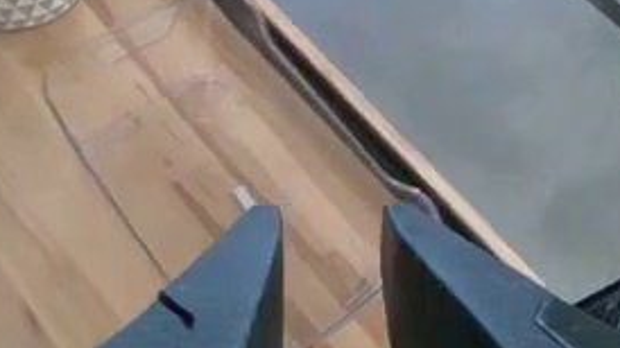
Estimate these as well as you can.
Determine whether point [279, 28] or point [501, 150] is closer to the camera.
point [279, 28]
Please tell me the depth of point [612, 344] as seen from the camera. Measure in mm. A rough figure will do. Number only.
68
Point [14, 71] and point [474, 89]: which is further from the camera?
point [474, 89]
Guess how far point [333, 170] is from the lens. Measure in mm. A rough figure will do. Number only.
610
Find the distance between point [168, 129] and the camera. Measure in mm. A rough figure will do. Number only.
596
